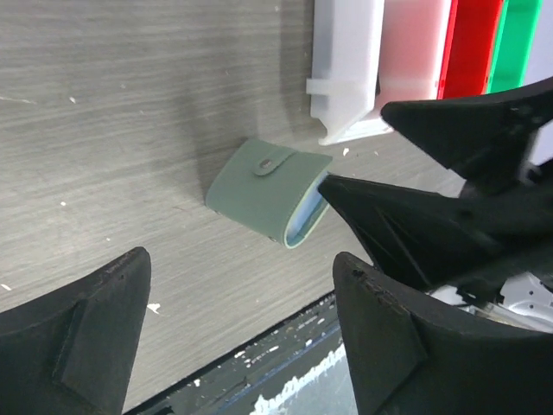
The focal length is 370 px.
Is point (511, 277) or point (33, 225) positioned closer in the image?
point (511, 277)

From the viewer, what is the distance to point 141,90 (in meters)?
0.272

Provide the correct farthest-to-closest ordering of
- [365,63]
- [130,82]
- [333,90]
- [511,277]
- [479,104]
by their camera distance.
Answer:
[333,90] > [365,63] > [130,82] > [479,104] > [511,277]

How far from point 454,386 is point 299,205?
205mm

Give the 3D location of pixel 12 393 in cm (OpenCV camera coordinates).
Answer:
(-4.4, 3.1, 5.8)

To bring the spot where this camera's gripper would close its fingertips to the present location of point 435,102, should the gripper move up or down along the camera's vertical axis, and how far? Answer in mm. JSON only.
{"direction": "up", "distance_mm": 87}

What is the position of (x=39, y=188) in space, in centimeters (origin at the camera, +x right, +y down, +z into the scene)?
(-16.2, -1.3, 24.2)

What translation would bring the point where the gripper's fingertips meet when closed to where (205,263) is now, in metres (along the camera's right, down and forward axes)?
(-0.055, 0.035, 0.210)

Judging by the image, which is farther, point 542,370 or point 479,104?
point 479,104

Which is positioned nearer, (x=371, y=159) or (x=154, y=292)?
(x=154, y=292)

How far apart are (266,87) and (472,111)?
17.8 cm

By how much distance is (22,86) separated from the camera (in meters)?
0.220

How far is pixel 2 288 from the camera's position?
0.793 ft

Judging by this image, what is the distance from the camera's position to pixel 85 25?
9.28 inches

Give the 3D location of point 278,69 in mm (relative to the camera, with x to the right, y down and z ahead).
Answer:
(1, -130, 354)

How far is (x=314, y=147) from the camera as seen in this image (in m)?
0.417

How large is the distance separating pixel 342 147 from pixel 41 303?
0.401 metres

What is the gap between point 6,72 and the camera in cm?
21.3

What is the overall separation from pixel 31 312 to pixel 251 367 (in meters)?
0.408

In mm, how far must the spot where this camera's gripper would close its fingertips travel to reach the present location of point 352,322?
51

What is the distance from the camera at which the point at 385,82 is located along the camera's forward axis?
0.431m

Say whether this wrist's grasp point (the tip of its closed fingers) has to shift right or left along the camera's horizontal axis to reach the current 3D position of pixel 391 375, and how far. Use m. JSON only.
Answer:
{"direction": "right", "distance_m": 0.042}

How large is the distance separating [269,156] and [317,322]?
29.8cm

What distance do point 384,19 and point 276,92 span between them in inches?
6.31

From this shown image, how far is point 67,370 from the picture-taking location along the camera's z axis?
0.077 m

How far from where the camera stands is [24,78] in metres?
0.220

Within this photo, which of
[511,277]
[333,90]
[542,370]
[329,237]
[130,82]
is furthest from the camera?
[329,237]
